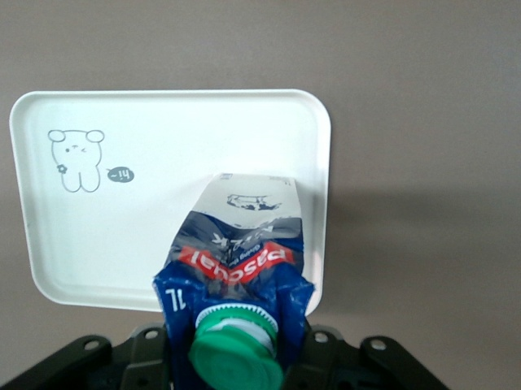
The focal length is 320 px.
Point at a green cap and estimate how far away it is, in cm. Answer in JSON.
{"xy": [232, 353], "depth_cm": 11.5}
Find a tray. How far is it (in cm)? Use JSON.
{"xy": [143, 150], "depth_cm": 30.7}
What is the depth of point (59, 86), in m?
0.305
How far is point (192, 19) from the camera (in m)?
0.280
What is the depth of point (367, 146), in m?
0.283
